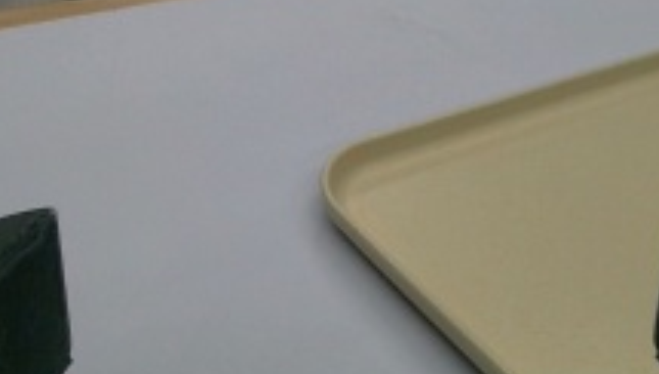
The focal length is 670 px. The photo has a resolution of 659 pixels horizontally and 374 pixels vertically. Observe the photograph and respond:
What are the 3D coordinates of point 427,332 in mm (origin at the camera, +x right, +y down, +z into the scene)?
(30, 45, 205)

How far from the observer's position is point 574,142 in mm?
301

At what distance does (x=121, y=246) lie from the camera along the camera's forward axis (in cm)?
23.2

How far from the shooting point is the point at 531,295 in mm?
219

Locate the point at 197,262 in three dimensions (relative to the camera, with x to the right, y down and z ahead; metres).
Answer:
(-0.046, 0.026, 0.227)

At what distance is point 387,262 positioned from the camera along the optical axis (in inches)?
8.45

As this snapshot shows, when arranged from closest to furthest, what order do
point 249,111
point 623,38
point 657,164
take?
1. point 657,164
2. point 249,111
3. point 623,38

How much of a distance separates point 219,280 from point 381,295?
0.054 m

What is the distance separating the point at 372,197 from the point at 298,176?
33mm

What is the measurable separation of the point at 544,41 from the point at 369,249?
0.777ft

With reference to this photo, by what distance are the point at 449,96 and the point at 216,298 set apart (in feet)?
0.577

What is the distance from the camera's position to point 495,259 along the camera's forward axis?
0.234 metres

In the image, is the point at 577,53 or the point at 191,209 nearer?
the point at 191,209

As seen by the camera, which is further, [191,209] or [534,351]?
[191,209]

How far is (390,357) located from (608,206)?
0.387 ft

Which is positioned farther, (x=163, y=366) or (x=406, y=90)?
(x=406, y=90)

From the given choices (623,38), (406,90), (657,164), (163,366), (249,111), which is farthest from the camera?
(623,38)

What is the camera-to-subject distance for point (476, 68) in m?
0.365

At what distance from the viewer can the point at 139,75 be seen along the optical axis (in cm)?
34.8

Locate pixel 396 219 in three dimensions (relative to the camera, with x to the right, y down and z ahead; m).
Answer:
(0.025, 0.012, 0.250)

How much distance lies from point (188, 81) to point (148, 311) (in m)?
0.166

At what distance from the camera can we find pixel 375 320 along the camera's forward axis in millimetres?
209

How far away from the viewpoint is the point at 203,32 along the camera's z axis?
0.398 metres
